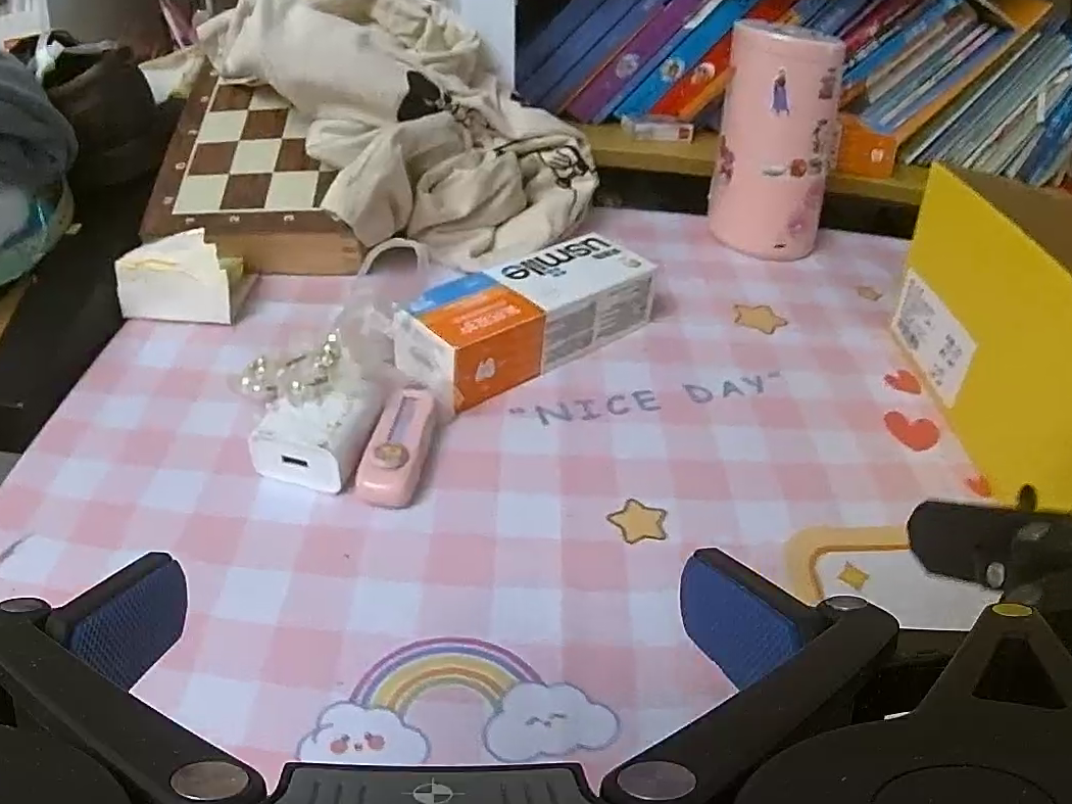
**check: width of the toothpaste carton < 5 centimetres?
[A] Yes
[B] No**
[B] No

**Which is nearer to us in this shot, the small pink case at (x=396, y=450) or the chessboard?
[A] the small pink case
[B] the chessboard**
[A] the small pink case

